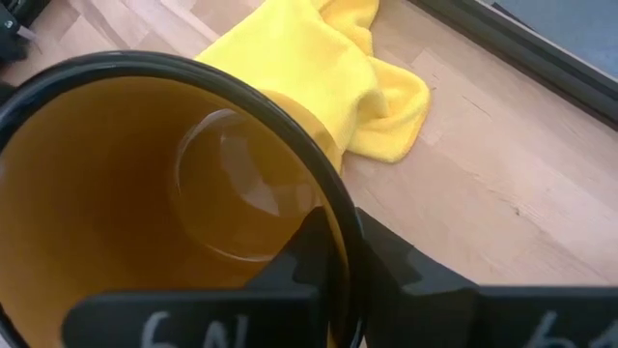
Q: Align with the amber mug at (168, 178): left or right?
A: Left.
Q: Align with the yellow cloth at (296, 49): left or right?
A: Left.
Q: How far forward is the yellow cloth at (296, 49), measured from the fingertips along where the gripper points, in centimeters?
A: 23.2 cm.
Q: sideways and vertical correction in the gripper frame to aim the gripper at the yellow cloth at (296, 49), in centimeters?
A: Left 2.2 cm; up 6.1 cm.
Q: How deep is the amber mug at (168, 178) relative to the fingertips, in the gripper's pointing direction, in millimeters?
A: 47 mm.
